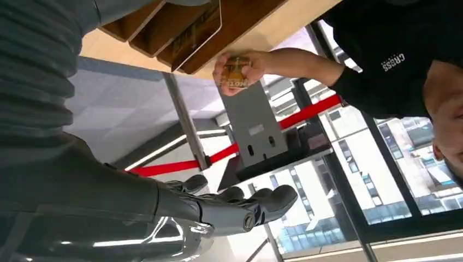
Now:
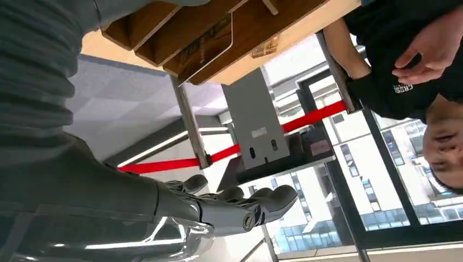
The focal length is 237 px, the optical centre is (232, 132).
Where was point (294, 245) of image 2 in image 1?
[298, 245]
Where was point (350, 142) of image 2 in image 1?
[348, 137]
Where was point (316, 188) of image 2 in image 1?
[317, 185]
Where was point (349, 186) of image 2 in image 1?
[350, 182]
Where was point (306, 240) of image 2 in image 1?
[309, 238]
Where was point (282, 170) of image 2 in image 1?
[281, 166]
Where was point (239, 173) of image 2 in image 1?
[239, 171]
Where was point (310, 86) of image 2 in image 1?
[305, 84]
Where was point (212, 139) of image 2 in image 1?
[210, 142]
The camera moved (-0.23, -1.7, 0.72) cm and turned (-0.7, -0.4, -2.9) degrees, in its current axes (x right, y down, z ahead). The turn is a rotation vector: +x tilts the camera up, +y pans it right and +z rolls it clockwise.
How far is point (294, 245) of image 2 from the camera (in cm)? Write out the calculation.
In image 1: (298, 245)
Lens distortion: small
Without the rotation = (298, 245) rotated by (0.7, 0.4, 2.9) degrees = (294, 245)
Parallax in x = 294 - 294 = 0 px, too small to triangulate
Depth by eye ≈ 391.3 cm
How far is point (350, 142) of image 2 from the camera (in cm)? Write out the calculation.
In image 1: (348, 137)
Lens distortion: small
Without the rotation = (348, 137) rotated by (0.7, 0.4, 2.9) degrees = (350, 140)
Parallax in y = 140 - 142 = -2 px, too small to triangulate
Depth by eye ≈ 327.1 cm
